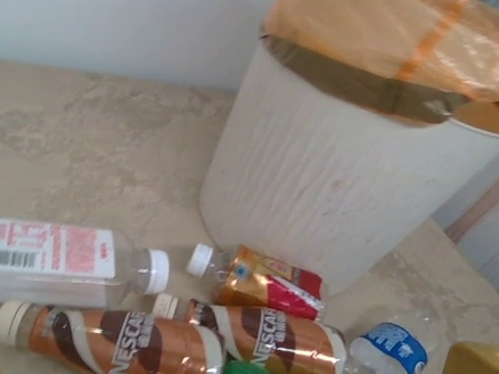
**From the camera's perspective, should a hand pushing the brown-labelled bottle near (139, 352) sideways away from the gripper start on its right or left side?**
right

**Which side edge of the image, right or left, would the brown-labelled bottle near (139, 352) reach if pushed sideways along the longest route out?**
right

